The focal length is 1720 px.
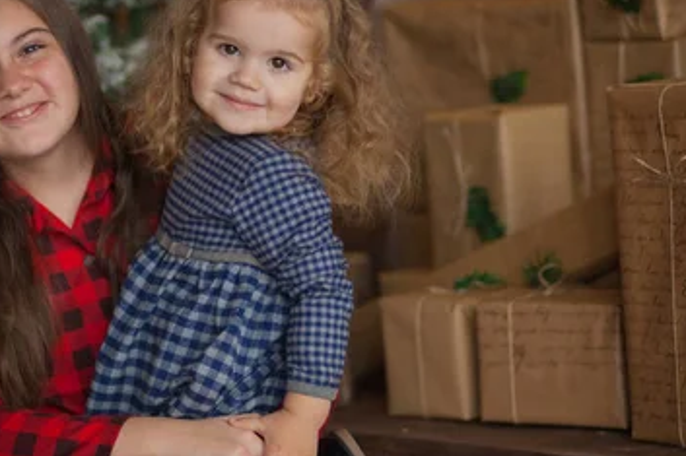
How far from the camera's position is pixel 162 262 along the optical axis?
2141 mm

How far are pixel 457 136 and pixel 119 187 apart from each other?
0.74m

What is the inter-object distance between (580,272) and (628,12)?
506 millimetres

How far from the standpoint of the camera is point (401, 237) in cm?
318

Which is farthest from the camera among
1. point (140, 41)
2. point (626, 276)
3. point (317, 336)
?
point (140, 41)

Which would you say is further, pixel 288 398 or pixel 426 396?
pixel 426 396

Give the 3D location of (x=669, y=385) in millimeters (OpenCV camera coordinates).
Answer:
(451, 217, 2393)

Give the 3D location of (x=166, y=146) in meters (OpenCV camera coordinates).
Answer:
(-0.22, -0.10, 2.16)

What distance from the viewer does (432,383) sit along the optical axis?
2.69 meters

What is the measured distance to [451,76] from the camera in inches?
123

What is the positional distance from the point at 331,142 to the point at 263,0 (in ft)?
0.73

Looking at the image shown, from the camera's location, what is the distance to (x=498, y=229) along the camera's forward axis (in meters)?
2.85

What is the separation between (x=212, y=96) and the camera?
2074mm

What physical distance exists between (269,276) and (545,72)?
3.66ft

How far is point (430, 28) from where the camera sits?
3105mm

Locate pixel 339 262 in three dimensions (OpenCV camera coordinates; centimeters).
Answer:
(0, 4, 203)

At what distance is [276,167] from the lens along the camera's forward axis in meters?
2.04

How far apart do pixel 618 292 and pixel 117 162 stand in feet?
2.50

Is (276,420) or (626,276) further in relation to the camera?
(626,276)

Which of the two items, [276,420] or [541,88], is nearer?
[276,420]

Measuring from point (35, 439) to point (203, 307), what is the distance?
257mm

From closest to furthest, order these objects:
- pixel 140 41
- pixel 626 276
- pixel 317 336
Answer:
pixel 317 336 < pixel 626 276 < pixel 140 41

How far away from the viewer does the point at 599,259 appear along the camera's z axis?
8.68 ft
